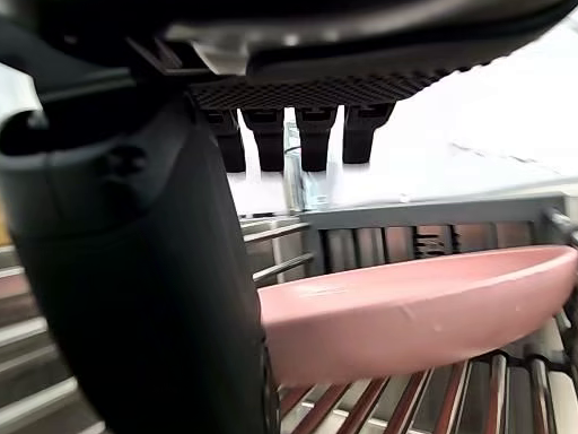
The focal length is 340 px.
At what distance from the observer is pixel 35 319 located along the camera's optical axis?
0.525ft

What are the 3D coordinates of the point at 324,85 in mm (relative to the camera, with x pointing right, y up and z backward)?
(7, 27, -71)

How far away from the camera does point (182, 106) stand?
0.197 feet

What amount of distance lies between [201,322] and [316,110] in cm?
6.2

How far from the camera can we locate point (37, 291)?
0.053 meters

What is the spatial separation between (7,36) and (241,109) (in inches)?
1.75

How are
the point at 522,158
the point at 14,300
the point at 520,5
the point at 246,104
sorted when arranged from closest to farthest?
1. the point at 520,5
2. the point at 246,104
3. the point at 14,300
4. the point at 522,158

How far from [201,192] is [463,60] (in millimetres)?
54

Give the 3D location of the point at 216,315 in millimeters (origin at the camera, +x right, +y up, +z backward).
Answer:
(-14, -19, -65)

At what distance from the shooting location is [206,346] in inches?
2.47

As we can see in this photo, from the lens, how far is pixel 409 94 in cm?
7.7

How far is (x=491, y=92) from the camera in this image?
35.1 centimetres

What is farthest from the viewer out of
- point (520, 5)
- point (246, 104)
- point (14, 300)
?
point (14, 300)

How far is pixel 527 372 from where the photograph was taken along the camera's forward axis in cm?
17.9

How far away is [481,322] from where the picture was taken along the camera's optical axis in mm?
101

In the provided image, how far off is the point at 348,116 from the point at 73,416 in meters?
0.158

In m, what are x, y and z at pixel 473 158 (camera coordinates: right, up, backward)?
(0.197, 0.062, -0.365)

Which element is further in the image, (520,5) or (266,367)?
(266,367)

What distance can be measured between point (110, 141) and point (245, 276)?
3.9cm

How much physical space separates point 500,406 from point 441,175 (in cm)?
26.4

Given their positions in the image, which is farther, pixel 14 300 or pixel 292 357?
pixel 14 300

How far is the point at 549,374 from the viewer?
167 mm

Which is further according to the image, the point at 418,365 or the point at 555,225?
the point at 555,225
